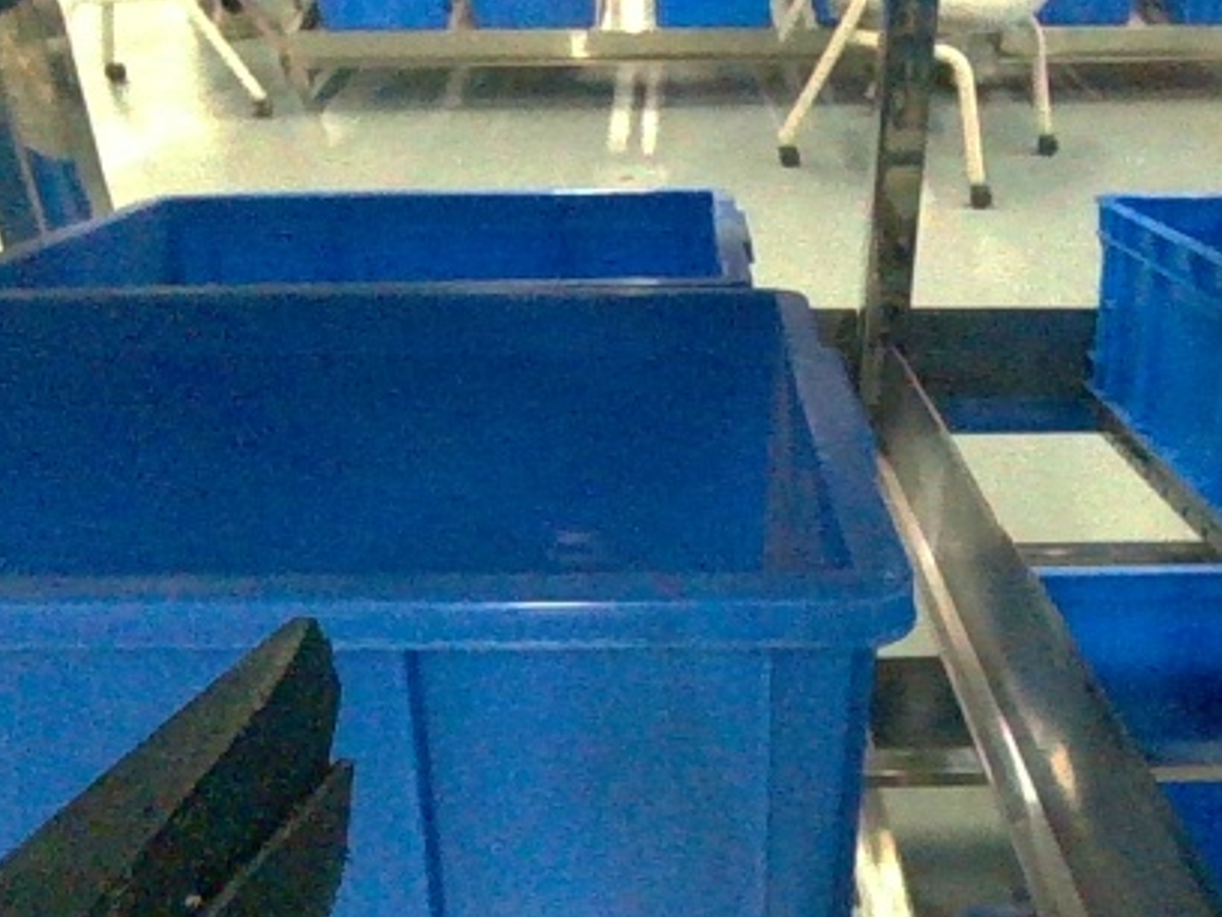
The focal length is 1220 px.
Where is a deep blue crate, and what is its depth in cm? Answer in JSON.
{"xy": [675, 235], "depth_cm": 97.6}
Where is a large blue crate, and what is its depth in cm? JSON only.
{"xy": [582, 534], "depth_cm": 65.4}
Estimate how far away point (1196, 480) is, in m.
0.817
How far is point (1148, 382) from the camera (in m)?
0.907
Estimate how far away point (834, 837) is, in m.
0.364
